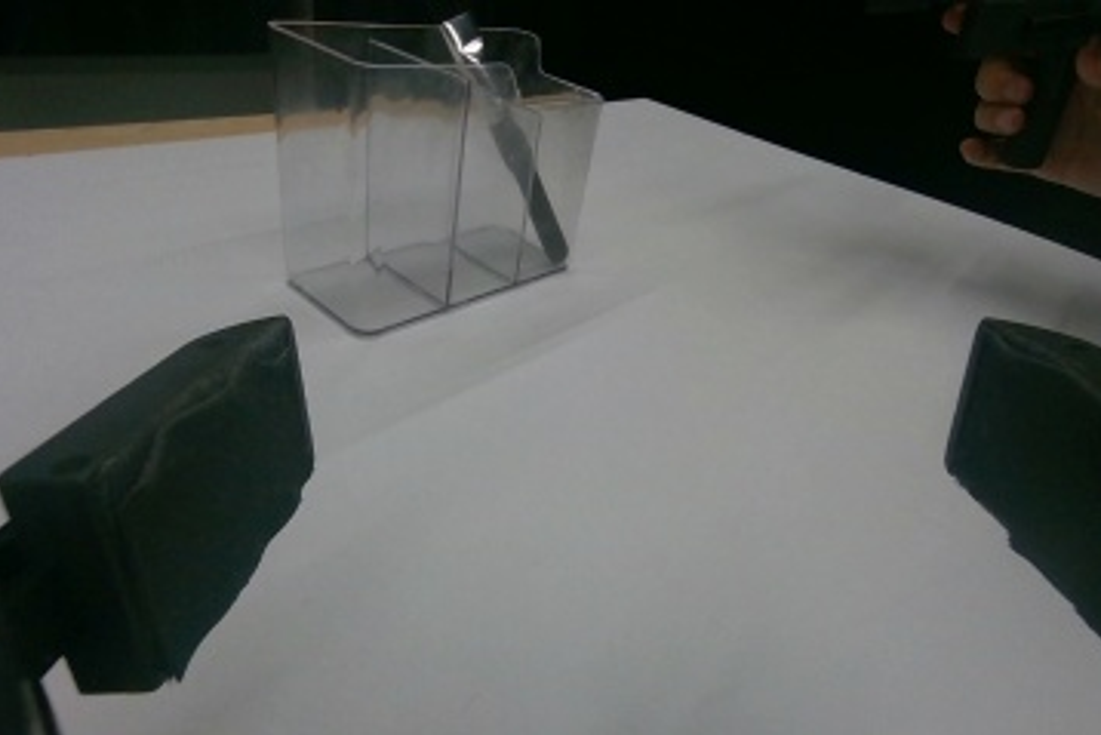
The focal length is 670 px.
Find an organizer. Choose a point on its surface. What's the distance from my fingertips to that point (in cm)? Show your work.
Where the fingertips would meet: at (641, 381), depth ≈ 11.2 cm
Organizer: at (435, 146), depth ≈ 24.2 cm
Forward = object depth − fingertip depth = 24.2 − 11.2 = 13.0 cm
Right of the fingertips ≈ -6.3 cm
Down from the fingertips ≈ -8.3 cm
Total distance = √(forward² + right² + down²) = √(13.0² + (-6.3)² + (-8.3)²) = 16.7 cm
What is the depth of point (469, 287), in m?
0.295
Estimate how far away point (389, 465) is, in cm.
20.9
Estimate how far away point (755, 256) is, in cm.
41.4
